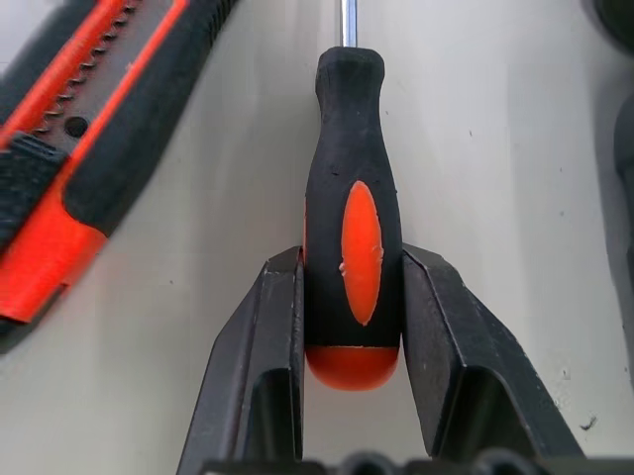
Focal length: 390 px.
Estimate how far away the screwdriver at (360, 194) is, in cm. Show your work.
Actual span ≈ 2.0 cm
Edge pixels: (305, 196), (395, 194)
Span in pixels = sqrt((395 - 305)^2 + (196 - 194)^2) = 90 px
Depth = focal length * actual span / span in pixels = 390 * 2.0 / 90 = 8.7 cm
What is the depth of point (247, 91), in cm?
11.3
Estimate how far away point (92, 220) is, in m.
0.085
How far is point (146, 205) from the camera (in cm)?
10.0
